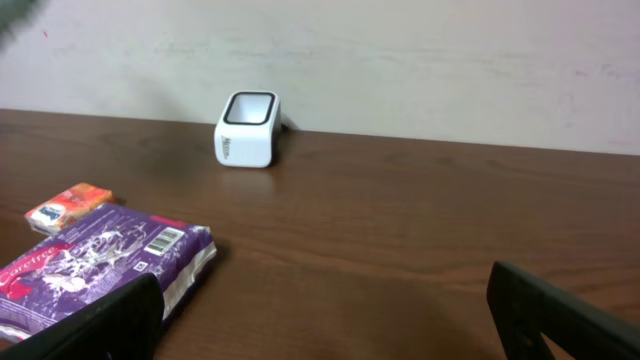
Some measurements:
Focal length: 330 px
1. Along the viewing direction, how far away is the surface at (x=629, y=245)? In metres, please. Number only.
0.34
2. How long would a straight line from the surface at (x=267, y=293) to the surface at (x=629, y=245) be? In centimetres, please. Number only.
38
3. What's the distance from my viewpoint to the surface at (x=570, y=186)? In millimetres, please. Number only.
449
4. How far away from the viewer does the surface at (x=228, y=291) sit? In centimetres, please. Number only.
30
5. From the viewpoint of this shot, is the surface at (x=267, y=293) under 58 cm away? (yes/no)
Yes.
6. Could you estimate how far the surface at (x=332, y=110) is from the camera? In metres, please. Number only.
0.59
